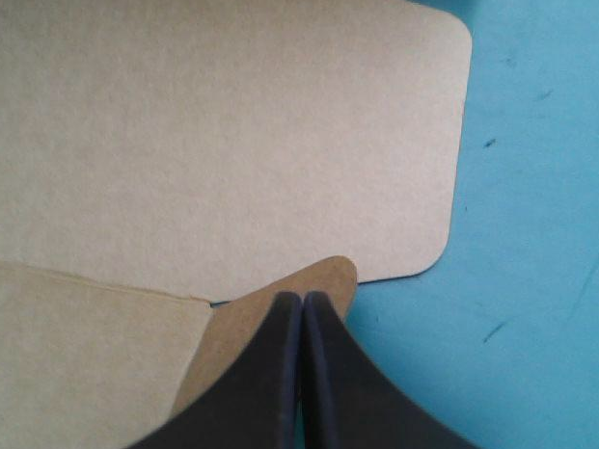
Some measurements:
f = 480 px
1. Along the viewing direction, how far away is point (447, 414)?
19.0cm.
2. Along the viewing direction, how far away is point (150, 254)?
22.3cm.
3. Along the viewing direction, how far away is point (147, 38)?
25.1cm.
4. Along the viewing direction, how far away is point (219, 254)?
21.8cm.
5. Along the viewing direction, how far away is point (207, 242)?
22.1cm.
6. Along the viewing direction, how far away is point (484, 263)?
20.0cm.
